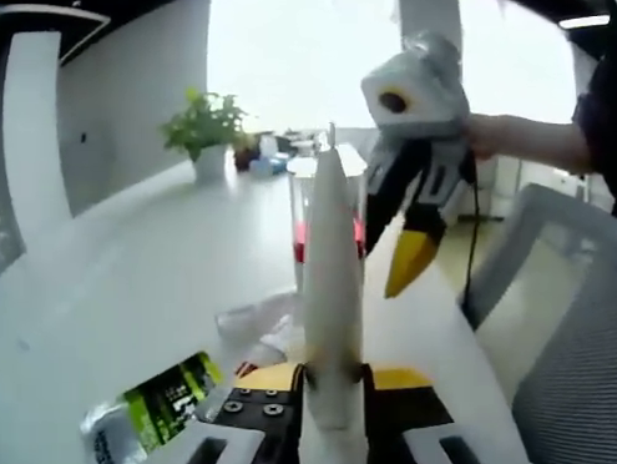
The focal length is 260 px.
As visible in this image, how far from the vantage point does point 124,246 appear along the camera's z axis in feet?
1.48

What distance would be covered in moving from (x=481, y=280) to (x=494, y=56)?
262.8 centimetres

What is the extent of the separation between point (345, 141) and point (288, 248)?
1.85 m

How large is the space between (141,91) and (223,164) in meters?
1.95

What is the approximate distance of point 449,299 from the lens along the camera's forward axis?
0.27 meters

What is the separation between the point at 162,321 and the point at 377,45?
8.118 feet

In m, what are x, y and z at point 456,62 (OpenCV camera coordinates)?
(0.102, -0.123, 0.138)

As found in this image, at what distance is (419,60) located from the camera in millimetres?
144

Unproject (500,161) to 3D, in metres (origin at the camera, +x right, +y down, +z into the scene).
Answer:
(1.760, -0.695, 1.924)

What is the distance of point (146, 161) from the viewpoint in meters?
2.18

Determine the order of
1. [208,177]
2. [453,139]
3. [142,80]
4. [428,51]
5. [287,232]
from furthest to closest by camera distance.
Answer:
[142,80]
[208,177]
[287,232]
[453,139]
[428,51]

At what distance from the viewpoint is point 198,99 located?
0.87 m

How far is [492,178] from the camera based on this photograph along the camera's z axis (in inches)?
79.71

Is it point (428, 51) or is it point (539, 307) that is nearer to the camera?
point (428, 51)

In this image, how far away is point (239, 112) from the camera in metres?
0.92

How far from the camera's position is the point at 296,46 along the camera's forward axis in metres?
1.88

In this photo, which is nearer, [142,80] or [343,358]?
[343,358]

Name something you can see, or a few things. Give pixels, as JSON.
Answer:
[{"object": "white tube", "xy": [333, 293]}]
